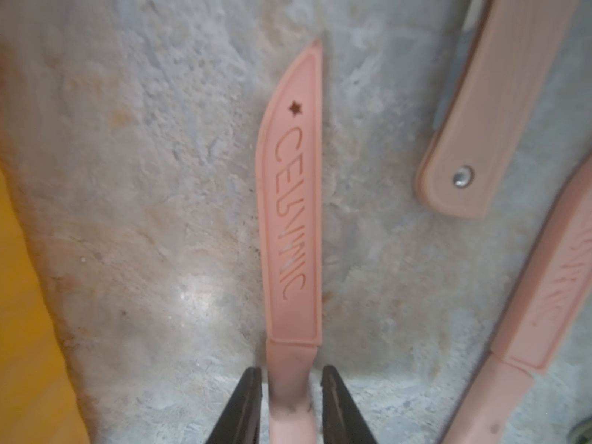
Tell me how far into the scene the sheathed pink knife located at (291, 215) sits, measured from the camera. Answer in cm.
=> 7.6
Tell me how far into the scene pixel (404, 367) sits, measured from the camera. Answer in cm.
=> 9.9
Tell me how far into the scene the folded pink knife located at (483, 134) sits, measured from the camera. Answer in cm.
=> 7.1
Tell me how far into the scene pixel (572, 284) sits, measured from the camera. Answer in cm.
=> 8.6
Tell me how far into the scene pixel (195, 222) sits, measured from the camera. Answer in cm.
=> 8.3
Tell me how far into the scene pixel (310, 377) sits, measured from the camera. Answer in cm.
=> 9.9
